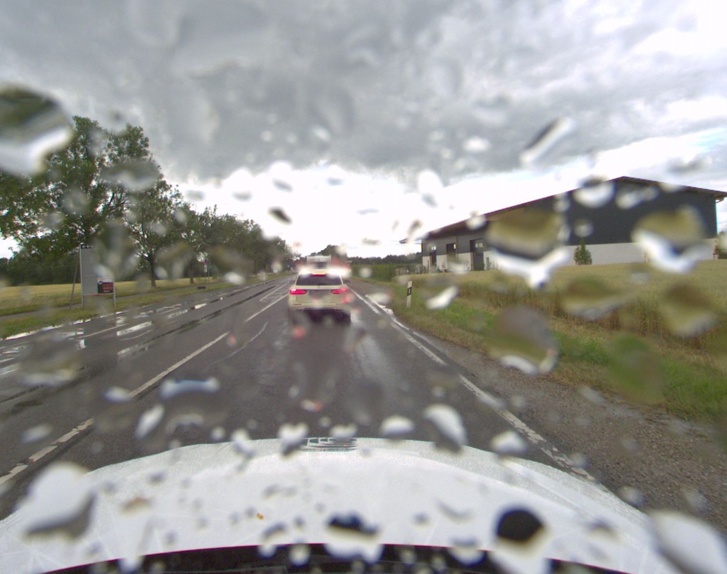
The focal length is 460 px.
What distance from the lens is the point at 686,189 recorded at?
5695cm

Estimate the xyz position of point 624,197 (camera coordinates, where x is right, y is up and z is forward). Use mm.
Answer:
(29676, 10256, 56547)

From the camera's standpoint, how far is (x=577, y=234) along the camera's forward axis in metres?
56.2

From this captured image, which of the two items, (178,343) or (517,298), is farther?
(517,298)

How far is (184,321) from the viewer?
13600mm

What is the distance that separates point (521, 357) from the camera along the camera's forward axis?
7.50 metres

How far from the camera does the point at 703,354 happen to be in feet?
28.8

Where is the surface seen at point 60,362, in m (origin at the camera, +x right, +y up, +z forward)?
(-5.42, -1.34, 7.73)

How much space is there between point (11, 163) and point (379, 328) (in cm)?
1951

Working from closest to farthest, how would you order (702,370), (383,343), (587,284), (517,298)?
1. (702,370)
2. (383,343)
3. (587,284)
4. (517,298)

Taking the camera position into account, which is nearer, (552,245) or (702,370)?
(702,370)

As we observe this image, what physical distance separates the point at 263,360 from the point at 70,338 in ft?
24.1

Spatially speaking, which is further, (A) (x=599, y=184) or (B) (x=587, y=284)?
(A) (x=599, y=184)

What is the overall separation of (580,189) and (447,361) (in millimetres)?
55500

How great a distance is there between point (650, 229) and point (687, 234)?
4.26m

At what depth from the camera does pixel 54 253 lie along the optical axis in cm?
2809

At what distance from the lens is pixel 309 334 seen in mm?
10145

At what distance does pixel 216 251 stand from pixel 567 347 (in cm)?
7014

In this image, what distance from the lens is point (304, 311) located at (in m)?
12.6

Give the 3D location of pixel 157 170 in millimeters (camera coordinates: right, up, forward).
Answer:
(-15282, 8494, 32161)

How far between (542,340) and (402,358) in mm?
2456

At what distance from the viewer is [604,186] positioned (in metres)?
56.3

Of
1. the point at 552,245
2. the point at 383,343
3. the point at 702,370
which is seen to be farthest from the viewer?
the point at 552,245
